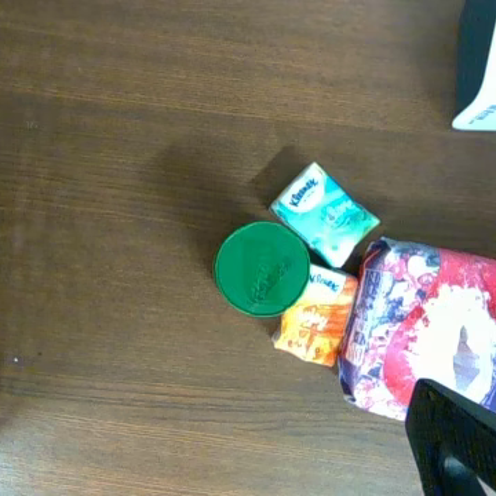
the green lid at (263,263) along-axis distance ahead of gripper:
204 mm
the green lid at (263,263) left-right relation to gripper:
Right
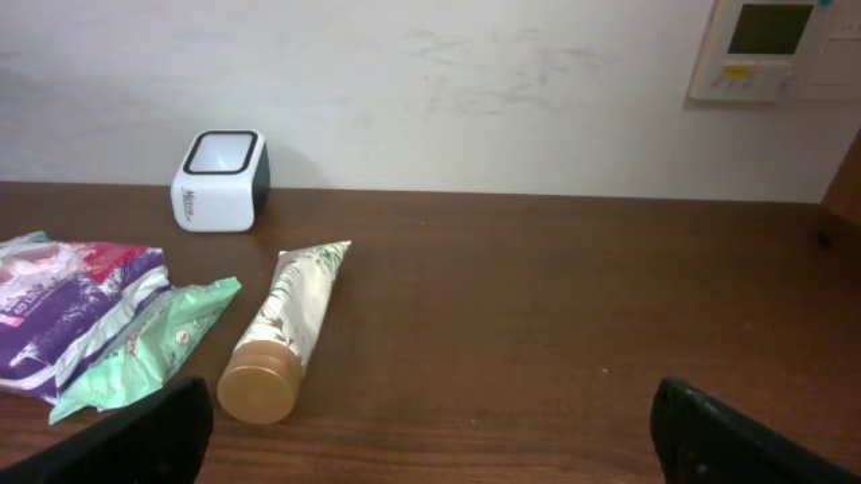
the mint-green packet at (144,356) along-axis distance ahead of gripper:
150 mm
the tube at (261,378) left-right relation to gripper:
Left
